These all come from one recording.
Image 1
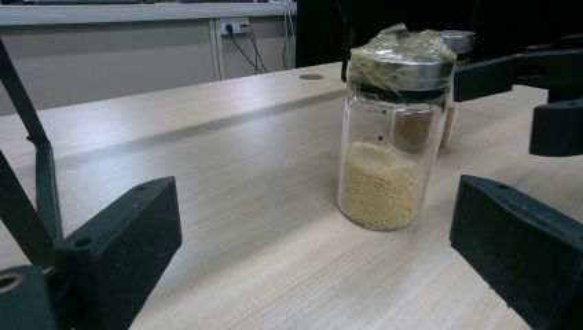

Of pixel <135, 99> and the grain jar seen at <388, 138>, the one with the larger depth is pixel <135, 99>.
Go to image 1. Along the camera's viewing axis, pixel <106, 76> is 141 cm out.
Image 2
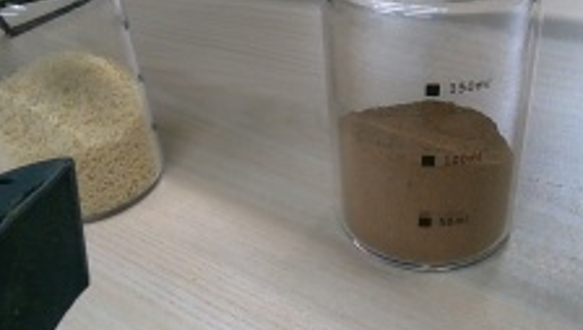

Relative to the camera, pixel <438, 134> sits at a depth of 15 cm.
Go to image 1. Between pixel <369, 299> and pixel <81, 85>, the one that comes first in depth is pixel <369, 299>.
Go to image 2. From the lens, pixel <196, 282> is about 18 cm away.
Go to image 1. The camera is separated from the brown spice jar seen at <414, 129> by 16 cm.
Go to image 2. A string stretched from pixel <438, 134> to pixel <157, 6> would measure 31 cm.
